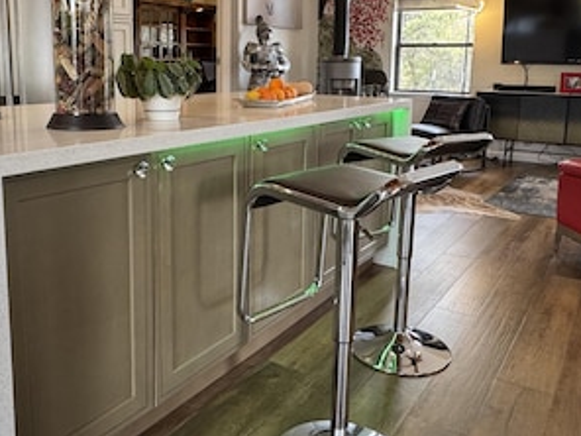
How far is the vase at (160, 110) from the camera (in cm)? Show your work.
Edge pixels: (143, 108), (181, 108)
True size ≈ 11.4 cm
Apparent size = 181 - 143 = 38 px
Focal length ≈ 570 px
Depth = focal length · true size / apparent size = 570 · 11.4 / 38 = 171.0 cm
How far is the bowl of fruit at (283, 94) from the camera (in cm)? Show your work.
Edge pixels: (245, 93), (315, 93)
True size ≈ 27.9 cm
Apparent size = 315 - 245 = 70 px
Depth = focal length · true size / apparent size = 570 · 27.9 / 70 = 227.2 cm
